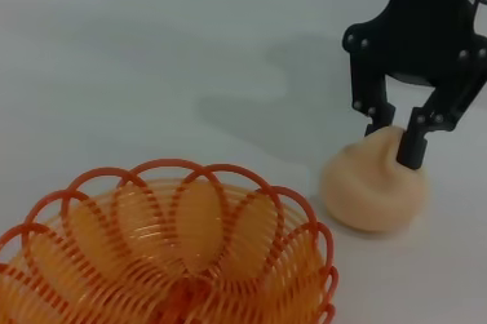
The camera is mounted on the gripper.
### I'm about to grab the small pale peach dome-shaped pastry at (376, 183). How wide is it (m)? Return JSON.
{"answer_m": 0.053}

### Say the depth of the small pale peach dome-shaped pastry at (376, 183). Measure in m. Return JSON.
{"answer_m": 0.443}

